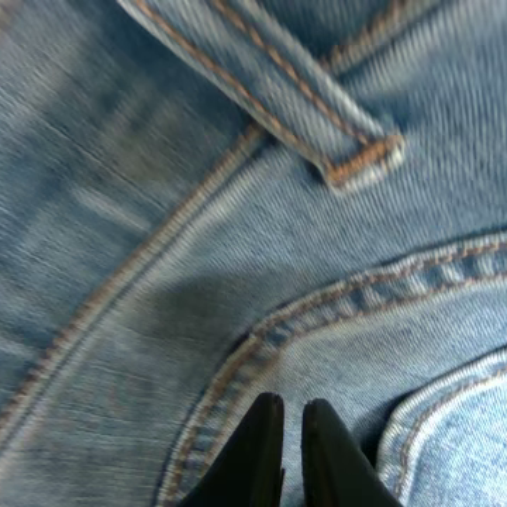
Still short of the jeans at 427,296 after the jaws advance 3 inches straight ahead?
nope
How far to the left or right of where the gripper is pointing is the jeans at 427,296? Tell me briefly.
Taken left-right from the claw, the jeans at 427,296 is located 39 millimetres to the right.
